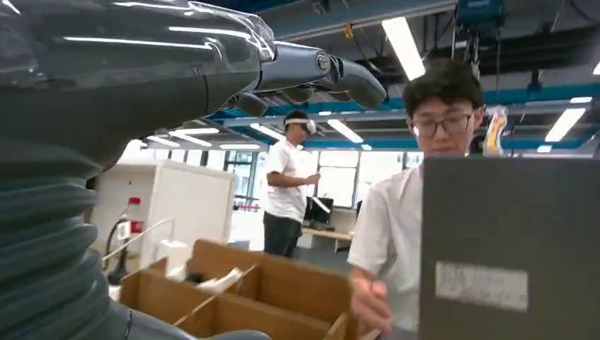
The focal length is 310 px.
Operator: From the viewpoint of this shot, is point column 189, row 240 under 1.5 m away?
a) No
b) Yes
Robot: b)
